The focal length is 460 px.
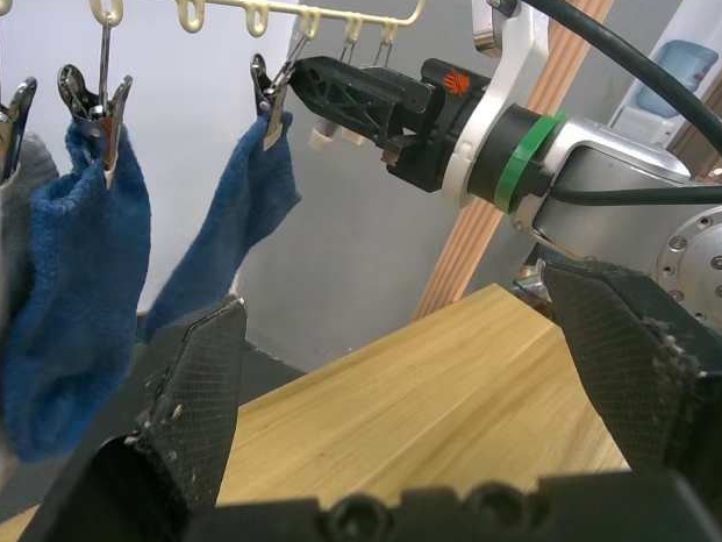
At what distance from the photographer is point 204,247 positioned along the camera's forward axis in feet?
0.92

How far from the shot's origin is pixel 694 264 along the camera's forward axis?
17.4 cm

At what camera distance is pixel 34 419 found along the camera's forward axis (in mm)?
231

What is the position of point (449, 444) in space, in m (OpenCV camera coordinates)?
(0.072, 0.139, 0.367)

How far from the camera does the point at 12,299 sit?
0.19 meters

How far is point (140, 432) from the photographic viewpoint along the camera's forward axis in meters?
0.06

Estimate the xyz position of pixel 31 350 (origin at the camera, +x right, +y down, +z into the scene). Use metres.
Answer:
(-0.151, 0.037, 0.209)

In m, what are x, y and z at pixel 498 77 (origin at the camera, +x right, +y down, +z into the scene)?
(0.061, -0.085, 0.200)

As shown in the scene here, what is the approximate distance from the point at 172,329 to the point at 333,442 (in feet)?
0.90

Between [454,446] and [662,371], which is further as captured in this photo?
[454,446]

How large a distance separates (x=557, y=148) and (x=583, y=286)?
12.7 centimetres

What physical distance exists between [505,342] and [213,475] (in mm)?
492

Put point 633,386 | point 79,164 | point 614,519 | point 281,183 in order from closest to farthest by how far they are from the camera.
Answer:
point 614,519, point 633,386, point 79,164, point 281,183

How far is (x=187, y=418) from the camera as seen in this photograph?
0.07m

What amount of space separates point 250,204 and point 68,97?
125 mm

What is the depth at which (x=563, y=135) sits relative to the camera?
0.20m

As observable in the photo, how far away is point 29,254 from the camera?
0.607ft

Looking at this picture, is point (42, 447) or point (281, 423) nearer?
point (42, 447)

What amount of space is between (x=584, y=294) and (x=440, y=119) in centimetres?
15.1

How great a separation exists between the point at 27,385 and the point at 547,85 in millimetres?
471

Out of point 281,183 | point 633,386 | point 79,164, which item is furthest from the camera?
point 281,183

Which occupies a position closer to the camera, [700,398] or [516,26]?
[700,398]

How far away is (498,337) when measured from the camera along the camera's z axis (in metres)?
0.53
